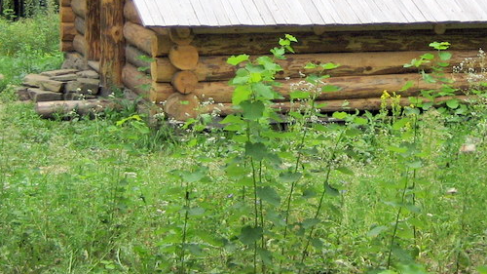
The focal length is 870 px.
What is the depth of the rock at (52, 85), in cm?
1024.2
